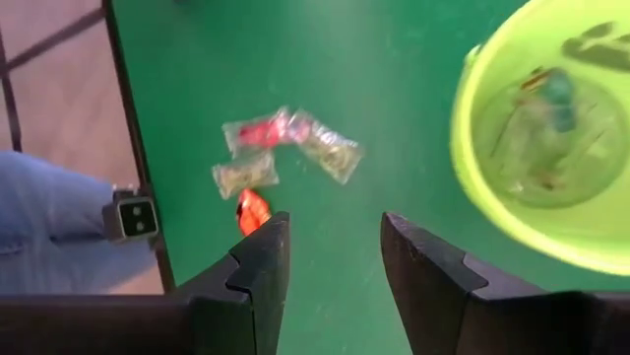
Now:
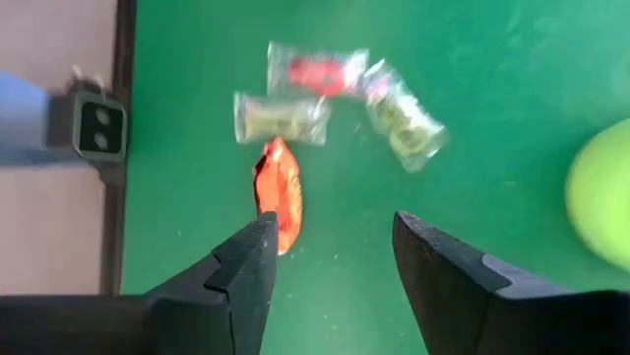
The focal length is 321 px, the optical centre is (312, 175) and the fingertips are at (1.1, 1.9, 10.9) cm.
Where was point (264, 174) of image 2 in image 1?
[243, 216]
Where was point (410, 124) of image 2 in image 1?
[332, 148]
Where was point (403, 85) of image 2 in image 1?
[317, 122]
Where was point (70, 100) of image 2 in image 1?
[114, 207]
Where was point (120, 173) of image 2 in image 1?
[161, 241]
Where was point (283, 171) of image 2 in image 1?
[254, 211]
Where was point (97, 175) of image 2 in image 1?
[149, 247]
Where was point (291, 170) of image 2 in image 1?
[261, 208]
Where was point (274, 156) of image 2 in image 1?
[245, 202]
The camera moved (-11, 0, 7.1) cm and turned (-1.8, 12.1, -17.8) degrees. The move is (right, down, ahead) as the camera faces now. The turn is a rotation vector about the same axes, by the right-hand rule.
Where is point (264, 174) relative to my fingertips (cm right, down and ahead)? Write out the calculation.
Same point in image 1: (243, 216)
Lens distortion: small
With the camera's turn undone = (243, 216) rotated by (1.8, -12.1, 17.8) degrees = (160, 173)
Disparity in x = 160 − 264 = -104 px
Pixels from centre = 160 − 312 = -152 px
Depth = (focal length × move right − pixels from centre × move ahead) ÷ disparity = (321 × (-11) − (-152) × 7.1) ÷ (-104) = (-3531 − (-1079.2)) ÷ (-104) = -2451.8 ÷ (-104) = 23.6 cm
Right of the camera = (x − centre x) × depth ÷ focal length = (264 − 312) × 23.6 ÷ 321 = -3.5 cm
Down from the camera = (y − centre y) × depth ÷ focal length = (174 − 175) × 23.6 ÷ 321 = -0.1 cm
From the fingertips = (right, down, depth) − fingertips = (-3.5, -0.1, 23.6) − (1.1, 1.9, 10.9) = (-4.6, -2.0, 12.7) cm
Between the fingers? no
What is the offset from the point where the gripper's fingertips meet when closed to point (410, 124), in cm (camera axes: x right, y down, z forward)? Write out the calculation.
Same point in image 1: (332, 148)
Lens distortion: small
With the camera's turn undone = (332, 148) rotated by (1.8, -12.1, 17.8) degrees = (274, 135)
Disparity in x = 274 − 410 = -136 px
Pixels from centre = 274 − 312 = -38 px
Depth = (focal length × move right − pixels from centre × move ahead) ÷ disparity = (321 × (-11) − (-38) × 7.1) ÷ (-136) = (-3531 − (-269.8)) ÷ (-136) = -3261.2 ÷ (-136) = 24.0 cm
Right of the camera = (x − centre x) × depth ÷ focal length = (410 − 312) × 24.0 ÷ 321 = 7.3 cm
Down from the camera = (y − centre y) × depth ÷ focal length = (124 − 175) × 24.0 ÷ 321 = -3.8 cm
From the fingertips = (right, down, depth) − fingertips = (7.3, -3.8, 24.0) − (1.1, 1.9, 10.9) = (6.2, -5.7, 13.1) cm
Between the fingers? no
